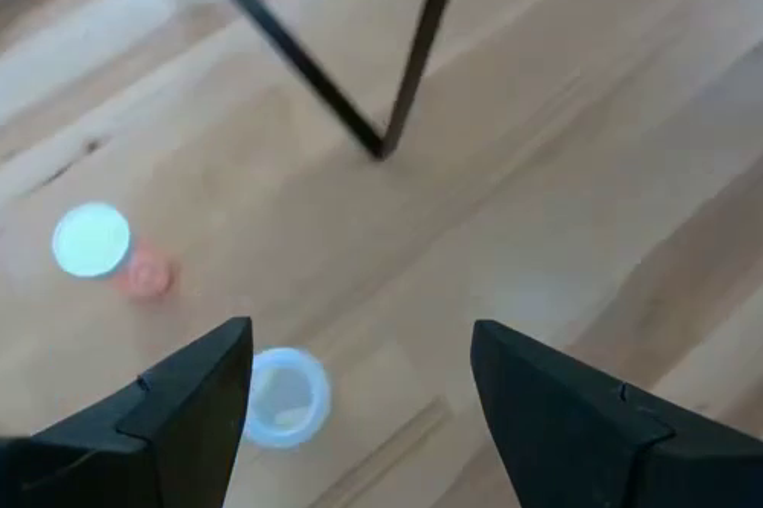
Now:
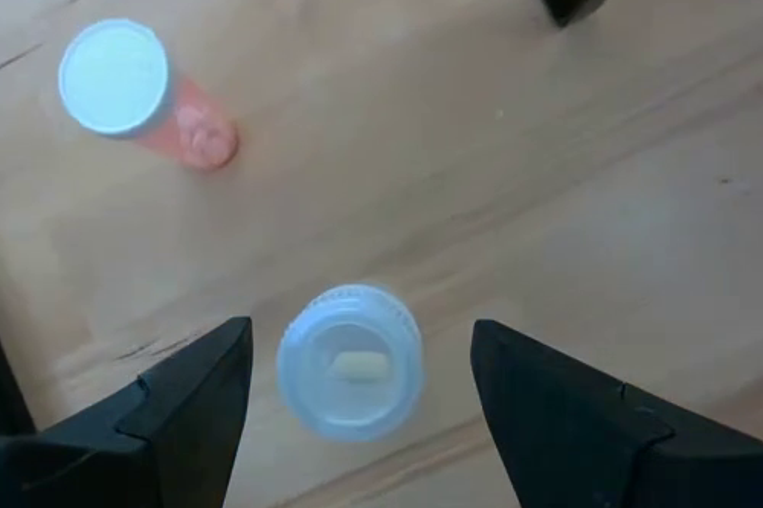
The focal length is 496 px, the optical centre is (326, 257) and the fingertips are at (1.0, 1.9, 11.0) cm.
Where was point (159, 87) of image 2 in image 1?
[124, 241]
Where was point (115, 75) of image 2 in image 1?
[94, 238]
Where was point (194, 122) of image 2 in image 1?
[138, 265]
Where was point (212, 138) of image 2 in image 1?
[154, 273]
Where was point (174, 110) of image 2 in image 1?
[130, 256]
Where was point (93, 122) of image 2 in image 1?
[79, 271]
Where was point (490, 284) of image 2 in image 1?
[376, 337]
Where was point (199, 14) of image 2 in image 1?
[131, 189]
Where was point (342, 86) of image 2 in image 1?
[243, 223]
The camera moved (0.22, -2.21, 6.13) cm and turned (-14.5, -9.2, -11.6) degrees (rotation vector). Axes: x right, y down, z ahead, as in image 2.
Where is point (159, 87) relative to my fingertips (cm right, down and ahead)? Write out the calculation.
In image 1: (124, 241)
Lens distortion: small
Without the rotation = (124, 241) rotated by (14.5, 9.2, 11.6) degrees = (224, 83)
Disparity in x = 224 - 159 = 65 px
Pixels from centre = 224 - 326 = -102 px
Depth = (focal length * move right - pixels from centre * move ahead) / disparity = (496 * 0.22 - (-102) * 6.13) / 65 = (109.12 - (-625.26)) / 65 = 734.38 / 65 = 11.3 cm
Right of the camera = (x - centre x) * depth / focal length = (159 - 326) * 11.3 / 496 = -3.8 cm
Down from the camera = (y - centre y) * depth / focal length = (87 - 257) * 11.3 / 496 = -3.9 cm
From the fingertips = (right, down, depth) - fingertips = (-3.8, -3.9, 11.3) - (1.0, 1.9, 11.0) = (-4.8, -5.8, 0.3) cm
If I closed now, would that point be between the fingertips? no
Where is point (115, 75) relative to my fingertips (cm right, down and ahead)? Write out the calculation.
In image 1: (94, 238)
Lens distortion: small
Without the rotation = (94, 238) rotated by (14.5, 9.2, 11.6) degrees = (196, 75)
Disparity in x = 196 - 115 = 81 px
Pixels from centre = 196 - 326 = -130 px
Depth = (focal length * move right - pixels from centre * move ahead) / disparity = (496 * 0.22 - (-130) * 6.13) / 81 = (109.12 - (-796.9)) / 81 = 906.02 / 81 = 11.2 cm
Right of the camera = (x - centre x) * depth / focal length = (115 - 326) * 11.2 / 496 = -4.8 cm
Down from the camera = (y - centre y) * depth / focal length = (75 - 257) * 11.2 / 496 = -4.1 cm
From the fingertips = (right, down, depth) - fingertips = (-4.8, -4.1, 11.2) - (1.0, 1.9, 11.0) = (-5.8, -6.0, 0.2) cm
If I closed now, would that point be between the fingertips? no
